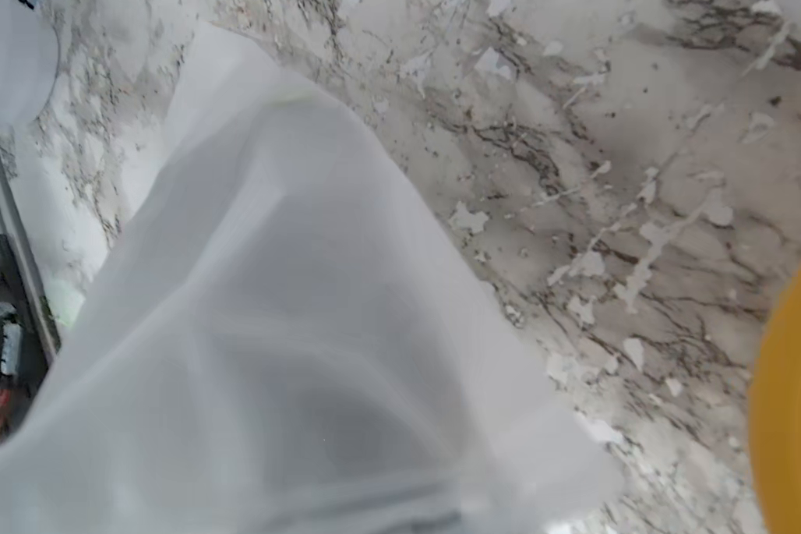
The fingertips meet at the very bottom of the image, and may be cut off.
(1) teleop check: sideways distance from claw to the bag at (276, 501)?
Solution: For the bag at (276, 501): 0.4 inches left.
